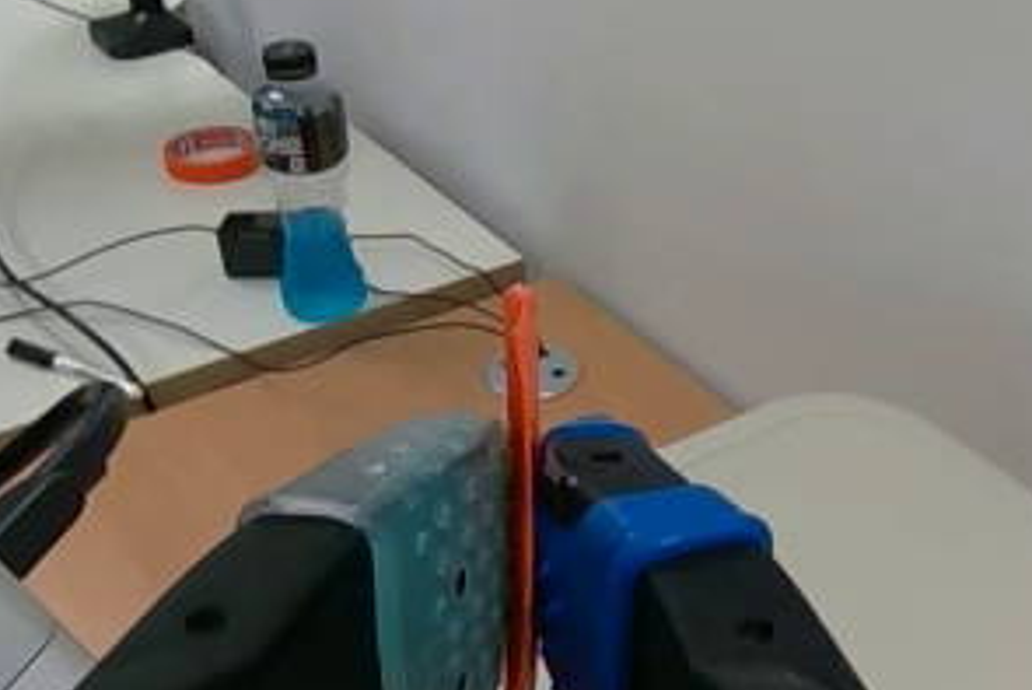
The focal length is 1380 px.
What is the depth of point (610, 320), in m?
1.153
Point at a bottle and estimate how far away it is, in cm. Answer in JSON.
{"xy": [295, 113], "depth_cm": 102.7}
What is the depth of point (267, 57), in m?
1.028
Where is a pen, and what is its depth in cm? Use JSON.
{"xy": [22, 352], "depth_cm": 107.9}
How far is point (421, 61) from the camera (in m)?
1.274
